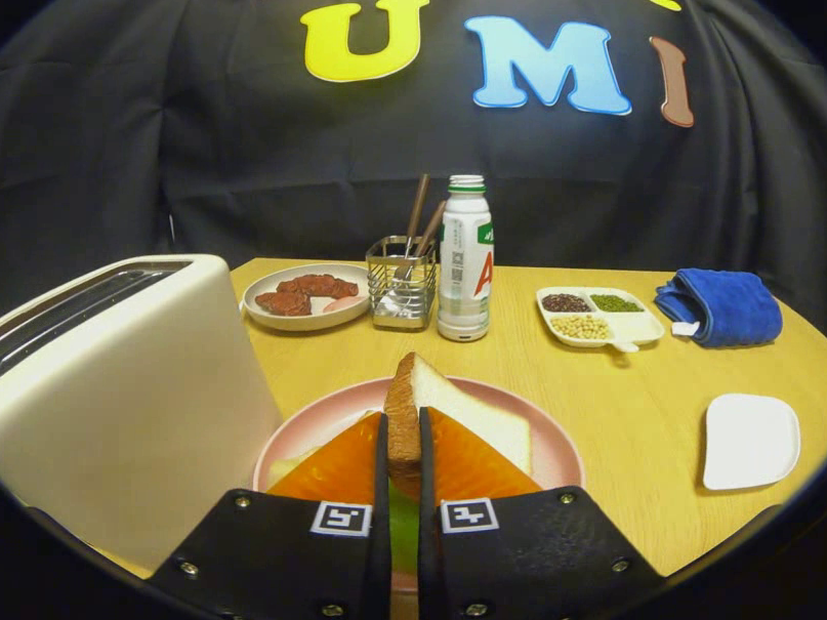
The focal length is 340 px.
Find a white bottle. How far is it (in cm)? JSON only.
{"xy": [467, 220], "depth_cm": 32.5}
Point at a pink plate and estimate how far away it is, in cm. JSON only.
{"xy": [331, 413], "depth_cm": 24.5}
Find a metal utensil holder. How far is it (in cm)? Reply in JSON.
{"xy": [404, 277], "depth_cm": 39.8}
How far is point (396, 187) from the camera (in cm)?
69.1
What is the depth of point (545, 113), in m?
0.587
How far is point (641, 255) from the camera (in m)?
0.653
